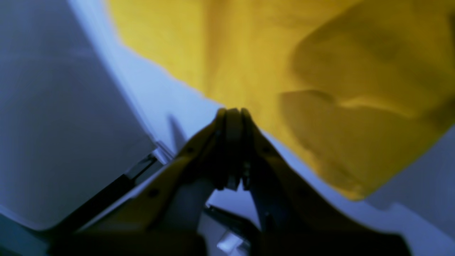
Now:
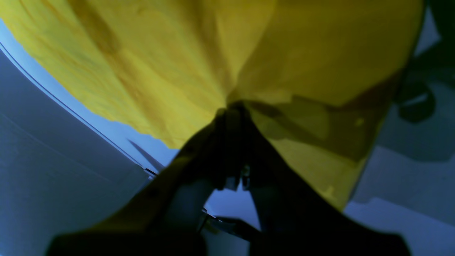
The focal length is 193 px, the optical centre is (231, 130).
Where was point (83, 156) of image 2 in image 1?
[114, 106]
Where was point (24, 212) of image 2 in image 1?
[44, 142]
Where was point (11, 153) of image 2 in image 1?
[51, 82]
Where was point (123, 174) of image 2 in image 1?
[143, 135]
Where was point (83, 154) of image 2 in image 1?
[115, 104]
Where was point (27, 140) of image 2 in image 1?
[70, 74]
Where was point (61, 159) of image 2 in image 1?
[94, 103]
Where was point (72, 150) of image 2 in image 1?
[106, 97]
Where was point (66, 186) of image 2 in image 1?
[89, 130]
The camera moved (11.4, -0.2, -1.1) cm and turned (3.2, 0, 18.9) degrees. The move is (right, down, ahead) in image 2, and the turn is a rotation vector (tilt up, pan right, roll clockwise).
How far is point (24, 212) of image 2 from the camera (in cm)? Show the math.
In image 1: (44, 142)
Lens distortion: too large to triangulate
Depth by eye ≈ 55.0 cm
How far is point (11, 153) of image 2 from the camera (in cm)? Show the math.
In image 1: (51, 82)
Lens distortion: too large to triangulate
Depth by eye ≈ 50.6 cm
